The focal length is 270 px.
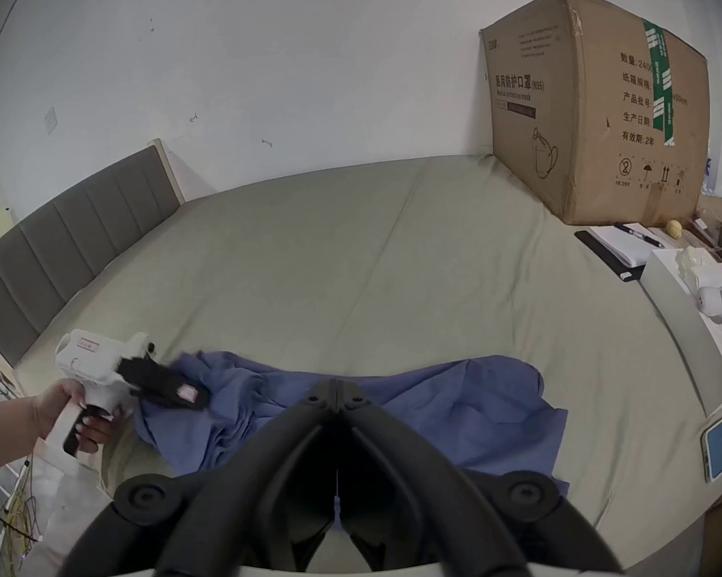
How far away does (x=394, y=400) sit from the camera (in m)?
0.259

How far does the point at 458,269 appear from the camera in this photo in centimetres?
43.1

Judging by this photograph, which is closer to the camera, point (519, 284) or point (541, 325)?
point (541, 325)

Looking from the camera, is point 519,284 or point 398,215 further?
point 398,215

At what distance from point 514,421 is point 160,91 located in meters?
1.638

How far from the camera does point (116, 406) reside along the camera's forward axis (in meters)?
0.243

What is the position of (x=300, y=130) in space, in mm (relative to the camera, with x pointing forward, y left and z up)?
(970, 237, 639)

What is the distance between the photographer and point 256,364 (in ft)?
1.105

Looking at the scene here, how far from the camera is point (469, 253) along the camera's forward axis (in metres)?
0.457

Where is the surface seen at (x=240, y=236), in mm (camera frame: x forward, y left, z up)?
(670, 317, 135)

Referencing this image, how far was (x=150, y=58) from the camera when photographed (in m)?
0.705

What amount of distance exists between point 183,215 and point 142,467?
107.0 centimetres

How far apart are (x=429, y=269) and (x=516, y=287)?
144mm

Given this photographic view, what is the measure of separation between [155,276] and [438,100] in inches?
43.72

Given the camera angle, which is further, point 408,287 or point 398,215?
point 398,215

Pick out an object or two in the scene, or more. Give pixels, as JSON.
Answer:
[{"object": "grey padded headboard", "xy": [71, 238]}, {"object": "large cardboard box", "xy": [596, 107]}]

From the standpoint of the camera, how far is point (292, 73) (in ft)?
2.674

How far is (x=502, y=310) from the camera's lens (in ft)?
1.150
